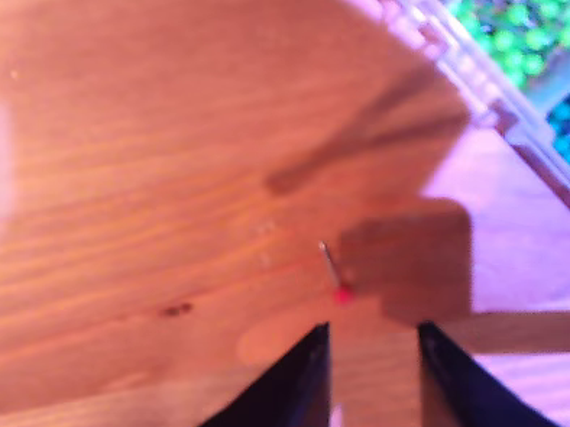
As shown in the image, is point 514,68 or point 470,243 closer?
point 514,68

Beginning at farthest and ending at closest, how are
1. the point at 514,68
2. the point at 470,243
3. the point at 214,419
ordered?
the point at 470,243 > the point at 514,68 > the point at 214,419

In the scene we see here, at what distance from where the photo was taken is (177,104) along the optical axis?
0.444ft

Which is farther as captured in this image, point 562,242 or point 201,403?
point 201,403

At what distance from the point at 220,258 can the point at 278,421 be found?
0.057 metres

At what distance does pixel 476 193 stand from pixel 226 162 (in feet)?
0.174

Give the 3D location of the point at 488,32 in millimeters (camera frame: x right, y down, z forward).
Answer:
(37, -33, 117)

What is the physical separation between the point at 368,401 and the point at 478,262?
4.2cm

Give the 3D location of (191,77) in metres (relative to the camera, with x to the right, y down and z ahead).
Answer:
(-0.019, -0.027, 0.133)

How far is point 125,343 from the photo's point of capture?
15.4 cm

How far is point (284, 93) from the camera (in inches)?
5.22

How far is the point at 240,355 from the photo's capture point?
153 millimetres

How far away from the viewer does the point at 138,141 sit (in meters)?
0.139

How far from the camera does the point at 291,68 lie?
131mm

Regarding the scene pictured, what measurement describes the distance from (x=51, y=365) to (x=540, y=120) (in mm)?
120

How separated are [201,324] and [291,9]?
7.2 cm

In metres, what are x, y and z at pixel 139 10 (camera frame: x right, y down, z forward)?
(-0.028, -0.039, 0.130)

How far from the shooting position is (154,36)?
0.132 metres

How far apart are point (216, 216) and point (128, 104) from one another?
0.029 metres

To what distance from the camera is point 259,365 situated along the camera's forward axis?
0.153m

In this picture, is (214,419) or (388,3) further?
(388,3)

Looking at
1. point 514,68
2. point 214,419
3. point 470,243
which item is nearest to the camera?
point 214,419

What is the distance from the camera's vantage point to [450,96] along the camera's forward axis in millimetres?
129
